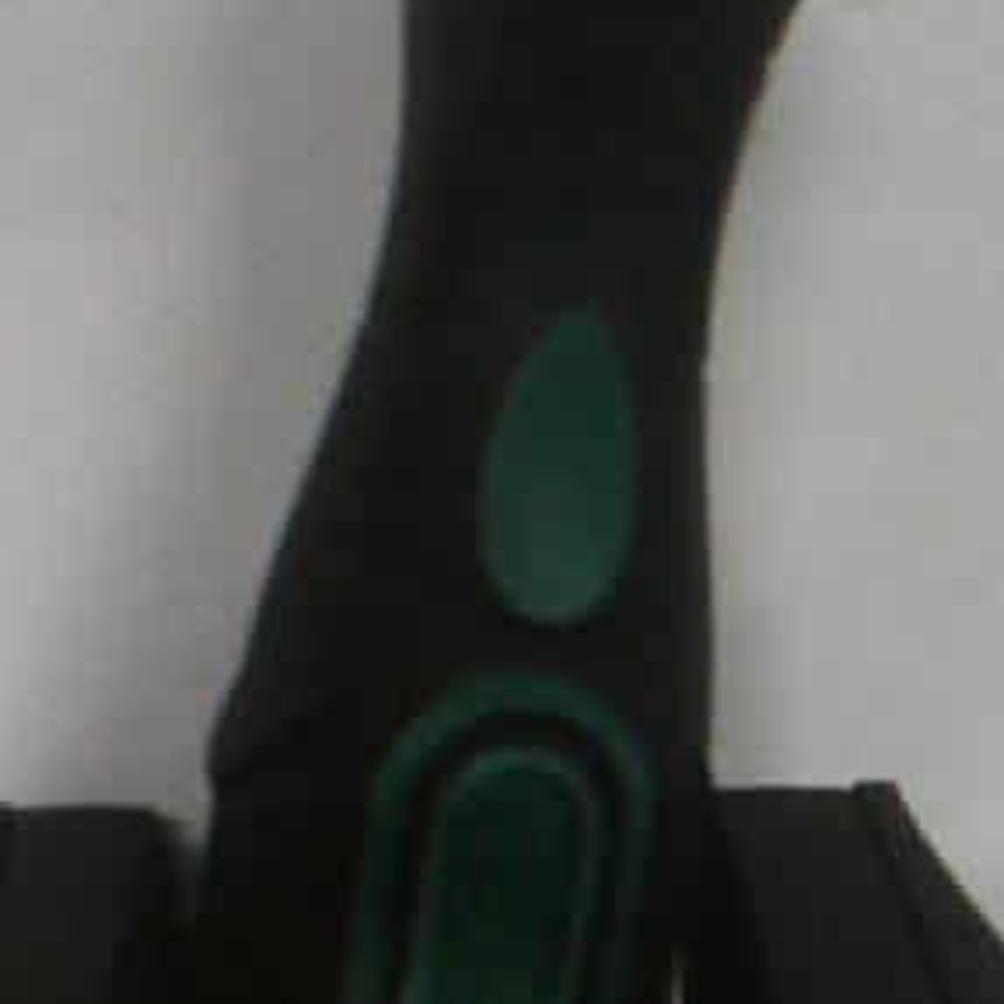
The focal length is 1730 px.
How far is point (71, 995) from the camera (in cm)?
9.2
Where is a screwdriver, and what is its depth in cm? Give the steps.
Location: (463, 802)
Edge pixels: (283, 528), (707, 584)
Apparent size = sqrt((707 - 283)**2 + (584 - 528)**2) = 428 px
Real size ~ 2.5 cm
Depth = focal length * real size / apparent size = 1730 * 2.5 / 428 = 10.1 cm
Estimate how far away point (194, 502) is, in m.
0.12
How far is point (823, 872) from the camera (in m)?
0.10
